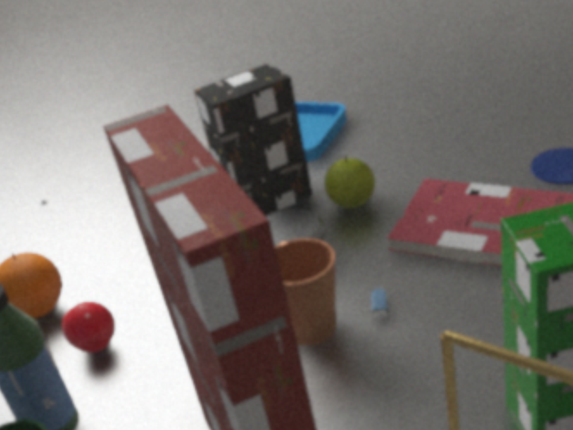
the coaster at x=565, y=166 camera distance: 104.9cm
the surface at x=377, y=140 observed depth: 120.0cm
the ball at x=88, y=327 z distance from camera: 87.8cm
front-most of the surface at x=311, y=107, the surface at x=294, y=185: the surface at x=294, y=185
